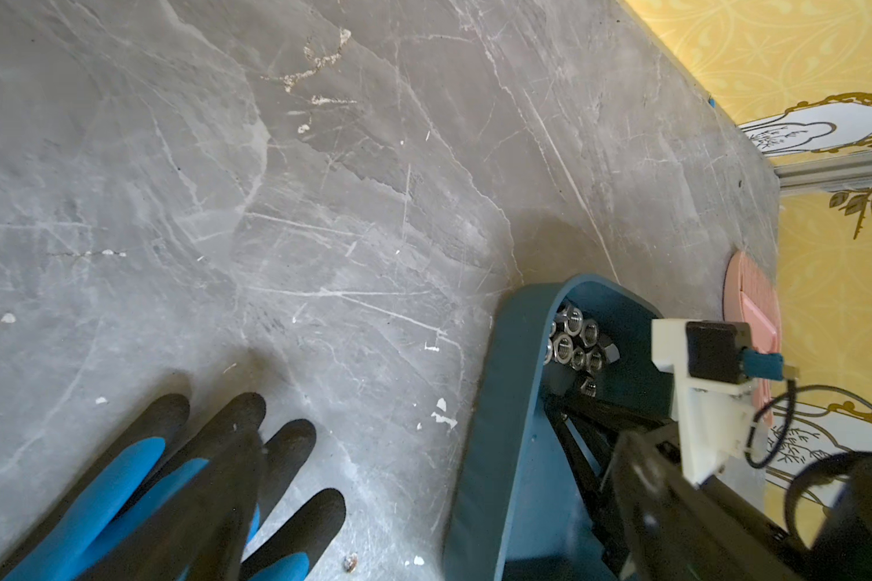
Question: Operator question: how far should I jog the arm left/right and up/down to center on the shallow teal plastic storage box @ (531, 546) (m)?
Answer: 0.080m to the right / 0.263m down.

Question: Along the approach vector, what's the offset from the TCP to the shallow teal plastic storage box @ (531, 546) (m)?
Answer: 0.109m.

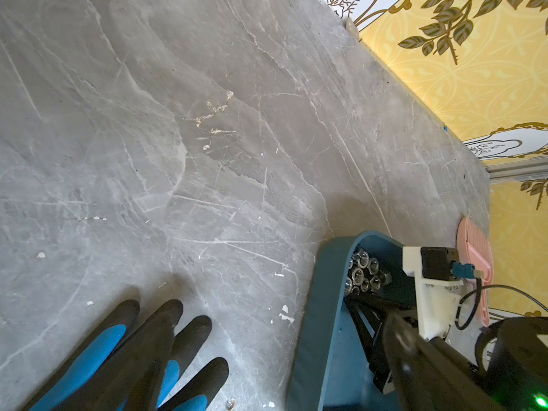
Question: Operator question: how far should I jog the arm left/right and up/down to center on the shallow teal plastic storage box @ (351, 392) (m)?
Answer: 0.105m to the right / 0.283m down.

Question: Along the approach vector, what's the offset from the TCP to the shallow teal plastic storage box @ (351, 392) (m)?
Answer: 0.109m.

